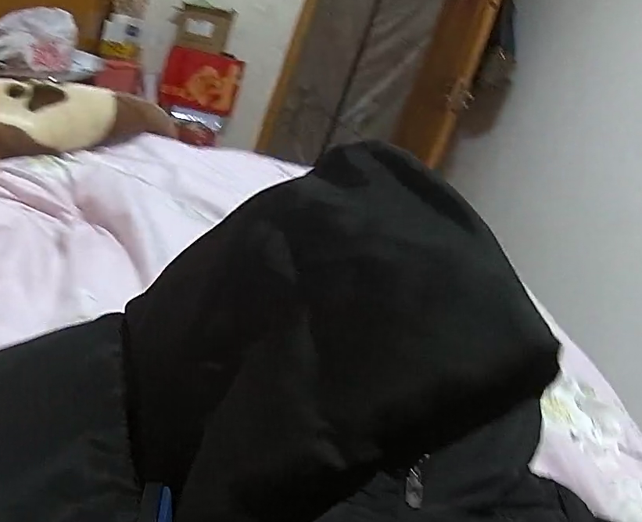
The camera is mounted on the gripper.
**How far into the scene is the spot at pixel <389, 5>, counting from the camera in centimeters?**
255.3 centimeters

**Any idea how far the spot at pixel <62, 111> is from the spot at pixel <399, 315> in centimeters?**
80.7 centimeters

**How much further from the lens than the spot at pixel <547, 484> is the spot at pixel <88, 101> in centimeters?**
38.6 centimeters

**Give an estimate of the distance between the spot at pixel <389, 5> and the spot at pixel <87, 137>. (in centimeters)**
236.6 centimeters

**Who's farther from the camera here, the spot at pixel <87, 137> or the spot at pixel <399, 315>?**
the spot at pixel <87, 137>

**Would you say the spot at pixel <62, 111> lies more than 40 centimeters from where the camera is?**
yes

